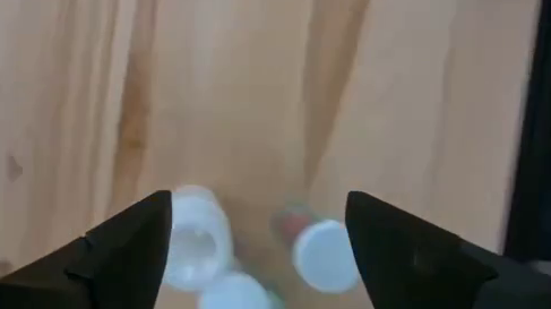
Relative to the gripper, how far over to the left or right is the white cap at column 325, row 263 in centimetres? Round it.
right 3cm

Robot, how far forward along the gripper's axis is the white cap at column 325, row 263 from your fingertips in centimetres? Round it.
4cm

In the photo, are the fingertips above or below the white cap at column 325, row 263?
above

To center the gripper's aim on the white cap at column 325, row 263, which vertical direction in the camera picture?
down

